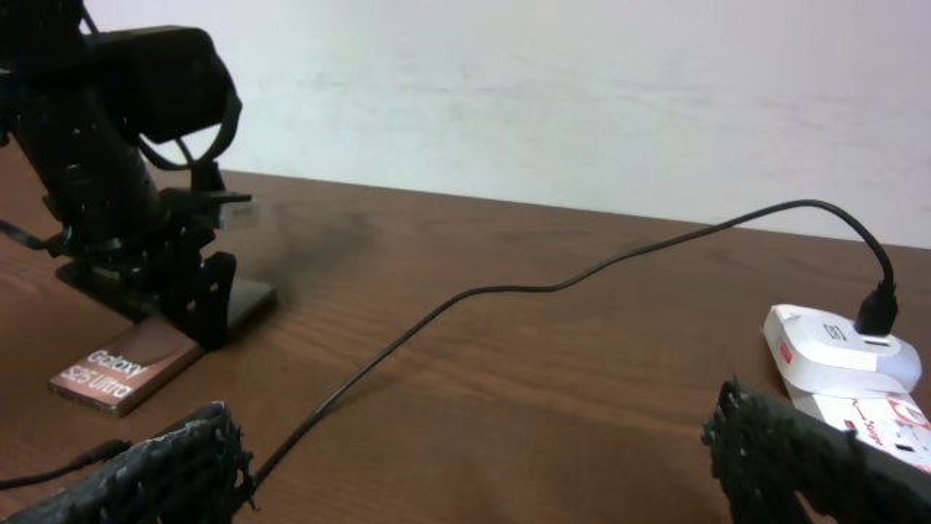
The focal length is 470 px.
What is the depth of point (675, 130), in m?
0.531
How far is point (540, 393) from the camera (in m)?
0.328
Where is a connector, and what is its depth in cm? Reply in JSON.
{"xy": [877, 313], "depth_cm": 28.9}
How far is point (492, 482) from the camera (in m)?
0.269
